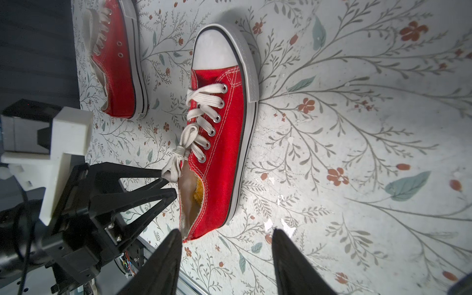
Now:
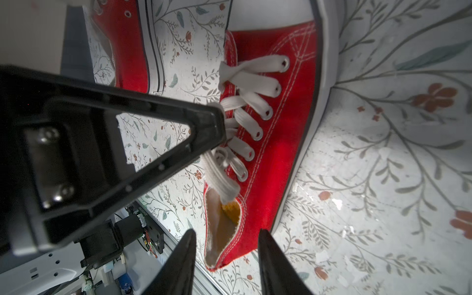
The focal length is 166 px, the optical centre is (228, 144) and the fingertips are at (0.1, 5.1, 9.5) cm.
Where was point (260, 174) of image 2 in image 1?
[216, 159]
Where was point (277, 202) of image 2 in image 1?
[231, 183]
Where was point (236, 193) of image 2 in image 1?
[198, 171]
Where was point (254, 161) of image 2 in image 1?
[210, 150]
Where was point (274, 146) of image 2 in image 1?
[224, 140]
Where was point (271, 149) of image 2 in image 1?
[222, 143]
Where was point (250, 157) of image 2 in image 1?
[207, 147]
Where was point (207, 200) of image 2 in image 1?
[180, 188]
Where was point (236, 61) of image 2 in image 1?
[197, 87]
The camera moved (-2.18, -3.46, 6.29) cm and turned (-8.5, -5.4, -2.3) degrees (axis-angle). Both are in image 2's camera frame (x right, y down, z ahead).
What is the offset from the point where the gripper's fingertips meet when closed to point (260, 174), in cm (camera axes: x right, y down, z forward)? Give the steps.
Match in image 1: (216, 159)
Lens distortion: small
With the camera's turn undone = (216, 159) rotated by (8.5, 5.4, 2.3) degrees = (232, 134)
Parallax in y = 134 − 174 = -40 px
Pixels from centre = 134 − 144 = -10 px
Depth = (focal length × move down − pixels from centre × move ahead) / parallax = (166 × (-3.46) − (-10) × 6.29) / (-40) = (-574.36 − (-62.9)) / (-40) = -511.46 / (-40) = 12.8 cm
Right of the camera ≈ 2.5 cm
Down from the camera ≈ 2.1 cm
Offset = (right, down, depth) − fingertips = (2.5, 2.1, 12.8) − (0.1, 5.1, 9.5) = (2.4, -3.0, 3.3) cm
Would closing now pinch that exact spot? no
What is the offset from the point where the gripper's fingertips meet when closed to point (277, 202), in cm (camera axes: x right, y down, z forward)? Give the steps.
Match in image 1: (231, 183)
Lens distortion: small
With the camera's turn undone = (231, 183) rotated by (8.5, 5.4, 2.3) degrees = (245, 158)
Parallax in y = 158 − 202 = -44 px
Pixels from centre = 158 − 144 = 14 px
Depth = (focal length × move down − pixels from centre × move ahead) / parallax = (166 × (-3.46) − 14 × 6.29) / (-44) = (-574.36 − 88.06) / (-44) = -662.42 / (-44) = 15.1 cm
Right of the camera ≈ 4.4 cm
Down from the camera ≈ 4.9 cm
Offset = (right, down, depth) − fingertips = (4.4, 4.9, 15.1) − (0.1, 5.1, 9.5) = (4.3, -0.2, 5.6) cm
Would closing now pinch that exact spot? no
